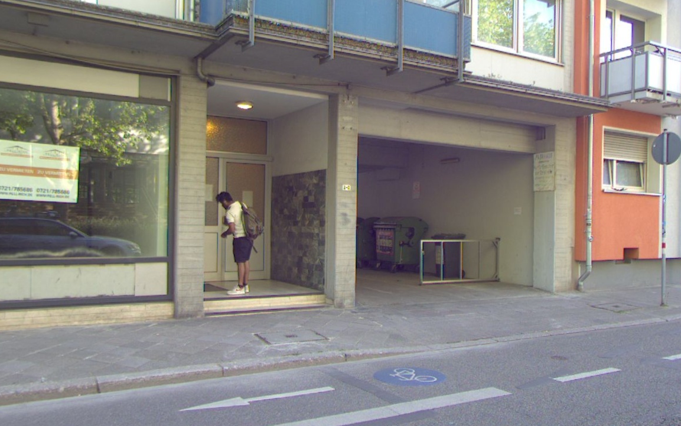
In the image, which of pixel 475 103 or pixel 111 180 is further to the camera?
pixel 111 180

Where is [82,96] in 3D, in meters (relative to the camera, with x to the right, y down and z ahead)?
(-3.48, -1.50, 7.80)

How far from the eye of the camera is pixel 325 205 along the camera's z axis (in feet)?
31.5

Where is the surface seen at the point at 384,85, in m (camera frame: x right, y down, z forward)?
(0.74, -2.09, 9.95)

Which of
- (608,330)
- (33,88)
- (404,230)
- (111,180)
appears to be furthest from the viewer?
(404,230)

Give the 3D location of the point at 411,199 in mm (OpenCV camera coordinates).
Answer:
(2002, -369, 16370)

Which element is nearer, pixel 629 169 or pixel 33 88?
pixel 33 88

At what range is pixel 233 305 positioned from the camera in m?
8.86

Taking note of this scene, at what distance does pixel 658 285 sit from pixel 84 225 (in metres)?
14.9

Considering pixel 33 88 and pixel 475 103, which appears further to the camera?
pixel 475 103

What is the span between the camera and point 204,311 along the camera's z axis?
8335 millimetres

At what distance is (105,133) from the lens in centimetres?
1162

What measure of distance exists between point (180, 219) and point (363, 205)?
35.5ft

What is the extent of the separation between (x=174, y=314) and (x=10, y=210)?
559 inches

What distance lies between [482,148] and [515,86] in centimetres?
387

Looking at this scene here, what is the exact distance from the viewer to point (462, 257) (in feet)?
47.9

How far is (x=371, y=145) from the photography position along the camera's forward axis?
1600 cm

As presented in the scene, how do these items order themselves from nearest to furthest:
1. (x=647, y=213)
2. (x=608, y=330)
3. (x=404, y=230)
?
(x=608, y=330)
(x=647, y=213)
(x=404, y=230)

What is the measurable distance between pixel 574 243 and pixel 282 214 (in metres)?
6.27

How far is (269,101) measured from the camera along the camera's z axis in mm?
10212

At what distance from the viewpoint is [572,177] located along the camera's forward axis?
12451 mm

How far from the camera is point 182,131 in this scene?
814 cm

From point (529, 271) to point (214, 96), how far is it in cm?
751
